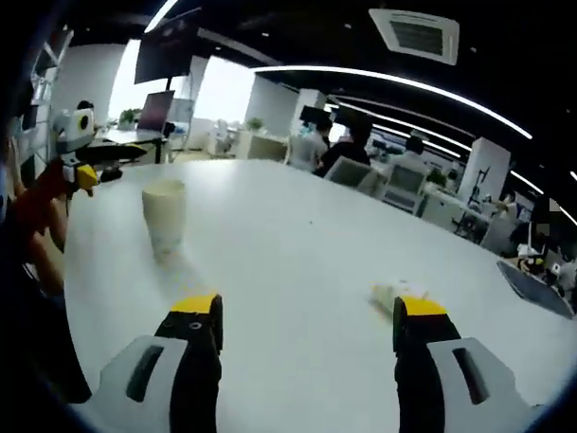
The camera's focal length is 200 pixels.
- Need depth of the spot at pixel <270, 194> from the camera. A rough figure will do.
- 0.71 meters
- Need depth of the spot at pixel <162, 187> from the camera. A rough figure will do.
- 0.27 meters
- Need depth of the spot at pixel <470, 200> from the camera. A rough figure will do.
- 2.80 meters
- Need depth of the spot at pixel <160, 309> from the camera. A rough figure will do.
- 0.21 meters
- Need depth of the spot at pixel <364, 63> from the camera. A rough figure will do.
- 2.92 meters
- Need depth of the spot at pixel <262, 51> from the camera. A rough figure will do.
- 3.52 meters
